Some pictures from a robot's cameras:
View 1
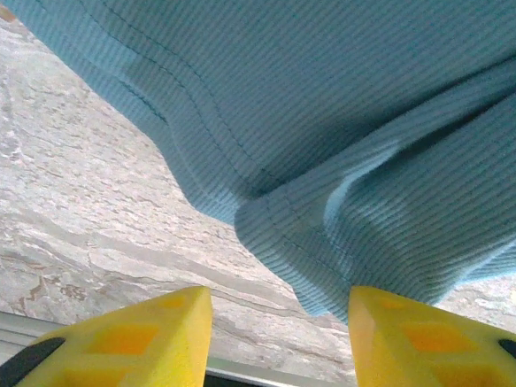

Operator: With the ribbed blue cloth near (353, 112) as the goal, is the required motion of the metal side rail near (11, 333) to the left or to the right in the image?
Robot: right
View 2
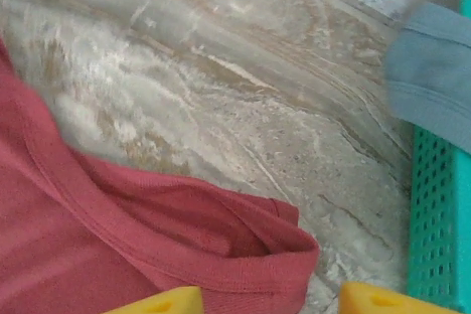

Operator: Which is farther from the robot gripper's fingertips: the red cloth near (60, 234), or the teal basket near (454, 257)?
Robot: red cloth
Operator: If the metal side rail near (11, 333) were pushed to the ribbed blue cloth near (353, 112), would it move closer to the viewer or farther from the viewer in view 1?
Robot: closer
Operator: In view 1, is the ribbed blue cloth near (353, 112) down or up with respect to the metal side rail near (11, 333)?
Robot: up
